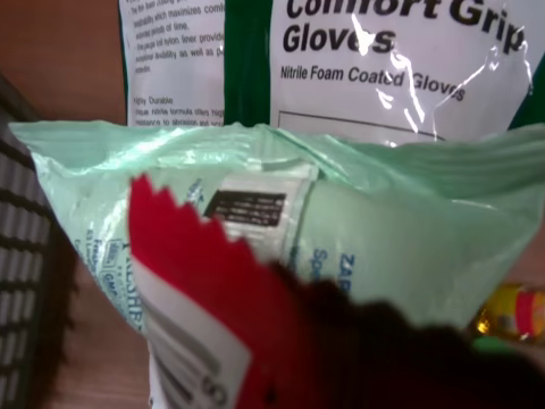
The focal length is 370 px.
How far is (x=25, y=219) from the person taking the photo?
1.128 ft

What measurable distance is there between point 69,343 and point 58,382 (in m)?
0.040

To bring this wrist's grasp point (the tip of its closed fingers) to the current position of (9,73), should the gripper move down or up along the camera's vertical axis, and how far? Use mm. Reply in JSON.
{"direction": "up", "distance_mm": 195}

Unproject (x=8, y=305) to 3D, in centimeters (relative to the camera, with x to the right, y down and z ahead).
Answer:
(-22.7, 8.7, 33.1)

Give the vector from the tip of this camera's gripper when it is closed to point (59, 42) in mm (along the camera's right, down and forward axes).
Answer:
(-275, -239, 389)

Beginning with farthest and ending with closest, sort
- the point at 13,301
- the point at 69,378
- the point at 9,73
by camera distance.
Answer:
the point at 9,73 > the point at 69,378 > the point at 13,301

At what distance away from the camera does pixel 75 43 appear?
485mm

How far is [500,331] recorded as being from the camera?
0.396 m

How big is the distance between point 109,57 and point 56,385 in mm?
389

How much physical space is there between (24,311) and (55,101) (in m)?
0.253

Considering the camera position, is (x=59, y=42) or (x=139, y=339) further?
(x=59, y=42)

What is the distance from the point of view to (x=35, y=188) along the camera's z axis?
14.00 inches

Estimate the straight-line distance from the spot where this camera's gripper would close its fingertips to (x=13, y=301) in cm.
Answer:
34.0

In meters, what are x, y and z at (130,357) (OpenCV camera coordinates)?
(-0.154, 0.166, 0.410)

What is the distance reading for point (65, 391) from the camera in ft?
1.318

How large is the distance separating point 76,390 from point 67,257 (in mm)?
142

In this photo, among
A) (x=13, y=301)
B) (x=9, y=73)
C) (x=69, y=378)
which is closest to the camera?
(x=13, y=301)

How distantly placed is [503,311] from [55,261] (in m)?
0.500

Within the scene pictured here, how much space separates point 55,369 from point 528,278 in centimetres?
56.3

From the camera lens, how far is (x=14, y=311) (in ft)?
1.118

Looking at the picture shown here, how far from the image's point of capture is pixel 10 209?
320mm

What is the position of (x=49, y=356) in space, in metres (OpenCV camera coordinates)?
(-0.238, 0.163, 0.408)

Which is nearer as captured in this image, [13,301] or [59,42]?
[13,301]

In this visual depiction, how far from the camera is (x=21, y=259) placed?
0.342 meters

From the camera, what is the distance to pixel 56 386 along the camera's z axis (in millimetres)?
402
